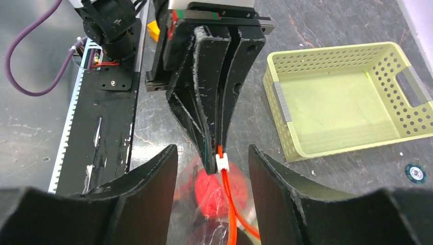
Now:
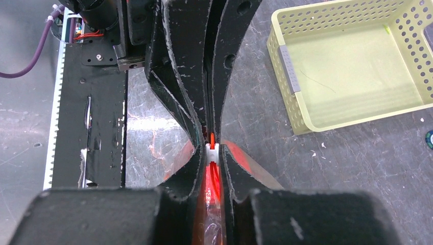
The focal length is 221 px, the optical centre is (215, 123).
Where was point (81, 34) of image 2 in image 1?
[98, 63]
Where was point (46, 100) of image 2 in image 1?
[60, 118]
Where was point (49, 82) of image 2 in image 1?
[64, 102]
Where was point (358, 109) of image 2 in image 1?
[344, 142]
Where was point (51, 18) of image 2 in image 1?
[74, 47]
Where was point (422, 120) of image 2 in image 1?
[401, 154]
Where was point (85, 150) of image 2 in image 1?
[90, 166]
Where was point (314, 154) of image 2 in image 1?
hidden
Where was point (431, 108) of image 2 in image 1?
[408, 143]
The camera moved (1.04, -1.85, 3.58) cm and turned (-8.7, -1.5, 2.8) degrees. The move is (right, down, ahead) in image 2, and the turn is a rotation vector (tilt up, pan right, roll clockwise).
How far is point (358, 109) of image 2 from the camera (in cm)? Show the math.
Match in image 1: (344, 142)
Lens distortion: small
With the camera's turn undone = (344, 142) rotated by (8.7, 1.5, -2.8) degrees = (352, 102)
Disparity in y = 102 - 109 = -7 px, too small to triangulate
Estimated depth ≈ 41.0 cm
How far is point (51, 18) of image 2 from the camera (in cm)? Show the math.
Match in image 1: (74, 47)
Lens distortion: small
With the camera's turn undone = (74, 47) rotated by (8.7, 1.5, -2.8) degrees = (69, 16)
Disparity in x = 69 - 51 = 18 px
Pixels from centre = 69 - 215 = -146 px
Depth = (focal length · move right - pixels from centre · move ahead) / disparity = (221 · 1.04 - (-146) · 3.58) / 18 = (229.84 - (-522.68)) / 18 = 752.52 / 18 = 41.8 cm
